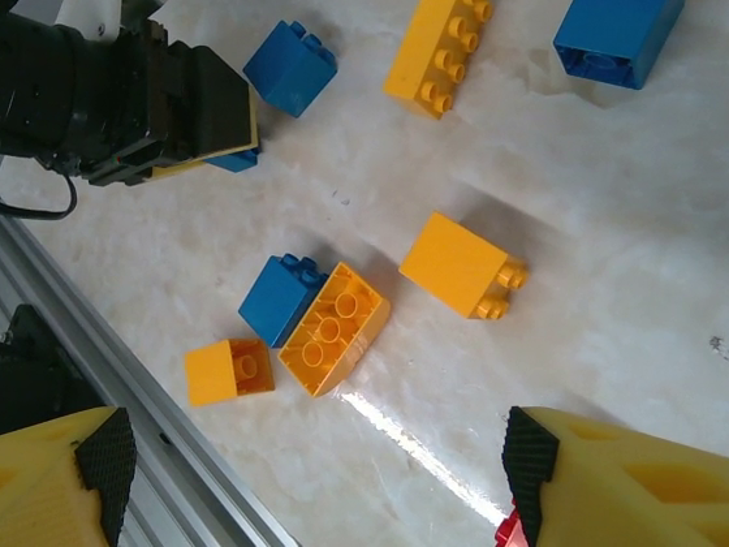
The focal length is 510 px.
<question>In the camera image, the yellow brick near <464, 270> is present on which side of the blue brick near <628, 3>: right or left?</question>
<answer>Left</answer>
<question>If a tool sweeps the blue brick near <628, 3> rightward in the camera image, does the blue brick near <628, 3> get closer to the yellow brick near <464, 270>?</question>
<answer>No</answer>
